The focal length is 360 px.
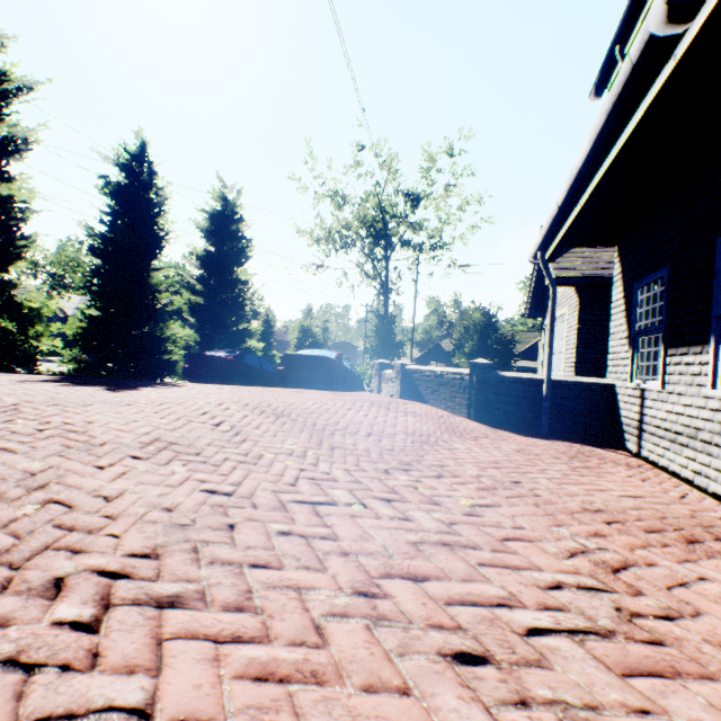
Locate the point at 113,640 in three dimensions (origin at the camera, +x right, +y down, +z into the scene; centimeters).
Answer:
(-90, 102, 132)

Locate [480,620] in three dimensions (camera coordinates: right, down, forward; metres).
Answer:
(0.53, 1.14, 1.59)

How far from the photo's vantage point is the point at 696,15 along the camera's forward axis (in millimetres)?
2160

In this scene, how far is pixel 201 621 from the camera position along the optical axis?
144cm

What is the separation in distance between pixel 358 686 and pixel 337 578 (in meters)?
0.58

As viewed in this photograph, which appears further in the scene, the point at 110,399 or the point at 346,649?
the point at 110,399

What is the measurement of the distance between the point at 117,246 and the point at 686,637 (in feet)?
60.1

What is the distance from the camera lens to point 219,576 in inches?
68.1

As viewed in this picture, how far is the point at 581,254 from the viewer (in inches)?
376

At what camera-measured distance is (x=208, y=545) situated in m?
1.98

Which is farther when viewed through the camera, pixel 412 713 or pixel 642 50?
pixel 642 50

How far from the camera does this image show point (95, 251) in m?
14.1

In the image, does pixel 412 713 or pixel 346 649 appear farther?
pixel 346 649

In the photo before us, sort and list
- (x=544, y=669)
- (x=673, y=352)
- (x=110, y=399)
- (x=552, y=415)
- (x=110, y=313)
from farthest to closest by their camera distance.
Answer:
(x=110, y=313)
(x=552, y=415)
(x=110, y=399)
(x=673, y=352)
(x=544, y=669)

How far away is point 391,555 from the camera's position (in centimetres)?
203

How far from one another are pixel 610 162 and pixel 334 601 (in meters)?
4.55

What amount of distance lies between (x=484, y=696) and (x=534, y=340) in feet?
153

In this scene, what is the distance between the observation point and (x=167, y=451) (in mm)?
3404

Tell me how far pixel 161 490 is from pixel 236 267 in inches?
842

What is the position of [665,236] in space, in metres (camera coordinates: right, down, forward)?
(4.10, -1.68, 4.85)

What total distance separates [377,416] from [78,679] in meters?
5.13

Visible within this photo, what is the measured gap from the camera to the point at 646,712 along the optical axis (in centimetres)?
121

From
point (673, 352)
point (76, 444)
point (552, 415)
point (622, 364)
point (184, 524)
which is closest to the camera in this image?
point (184, 524)
